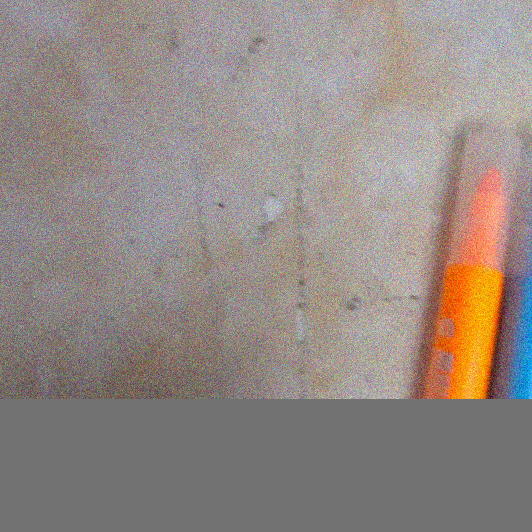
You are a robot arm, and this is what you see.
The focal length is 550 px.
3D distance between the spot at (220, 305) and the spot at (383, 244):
5.0 centimetres
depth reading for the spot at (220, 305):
16.0 centimetres
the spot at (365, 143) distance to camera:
16.7 centimetres
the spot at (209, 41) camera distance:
17.4 centimetres
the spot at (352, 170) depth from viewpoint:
16.5 centimetres
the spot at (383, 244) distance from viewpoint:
16.2 centimetres
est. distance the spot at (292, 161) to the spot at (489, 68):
6.4 centimetres
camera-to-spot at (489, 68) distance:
16.9 centimetres
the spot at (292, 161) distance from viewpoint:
16.7 centimetres
